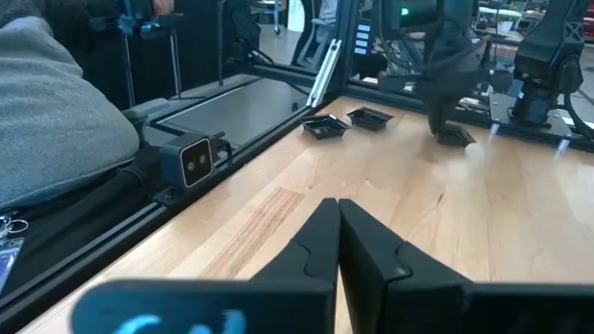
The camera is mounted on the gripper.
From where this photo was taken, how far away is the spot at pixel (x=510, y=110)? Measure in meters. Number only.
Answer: 0.572
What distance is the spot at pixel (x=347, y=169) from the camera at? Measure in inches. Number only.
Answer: 16.4
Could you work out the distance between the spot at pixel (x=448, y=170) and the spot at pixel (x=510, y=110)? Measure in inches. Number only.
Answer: 9.8
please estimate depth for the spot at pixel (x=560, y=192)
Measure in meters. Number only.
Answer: 0.407
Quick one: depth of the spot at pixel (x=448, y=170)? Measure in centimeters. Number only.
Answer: 43.5
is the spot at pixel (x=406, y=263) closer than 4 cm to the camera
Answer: No.
